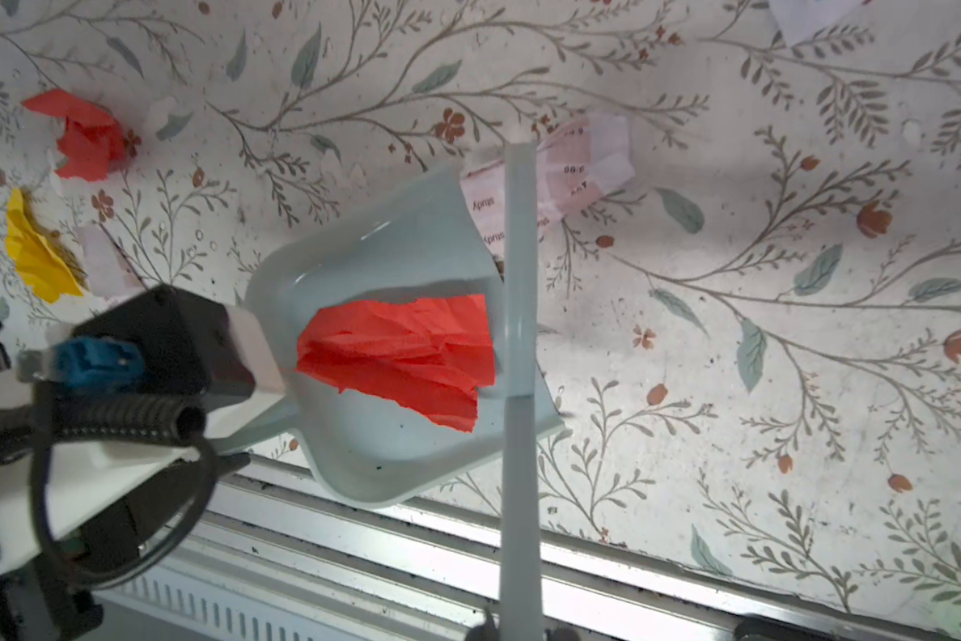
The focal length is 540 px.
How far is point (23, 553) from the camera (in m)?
0.162
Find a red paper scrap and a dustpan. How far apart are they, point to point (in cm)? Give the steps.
Red paper scrap: pixel (91, 143), depth ~ 31.3 cm
Dustpan: pixel (404, 251), depth ~ 25.7 cm
Offset across the image ~ 20.5 cm
Depth offset = 31.3 - 25.7 = 5.6 cm
Distance = sqrt(offset across the image**2 + depth offset**2) = sqrt(20.5**2 + 5.6**2) = 21.3 cm
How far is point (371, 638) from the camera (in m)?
0.330
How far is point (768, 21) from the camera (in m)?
0.216
